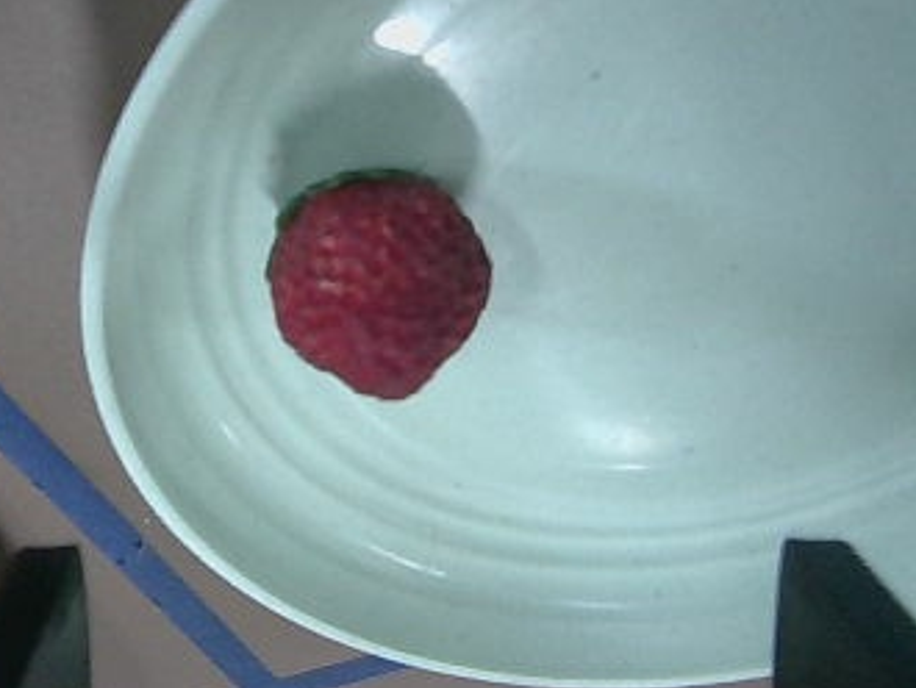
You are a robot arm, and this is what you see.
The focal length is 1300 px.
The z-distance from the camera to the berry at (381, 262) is 18 centimeters.
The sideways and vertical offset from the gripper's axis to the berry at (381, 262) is 1 centimeter to the left and 3 centimeters up.
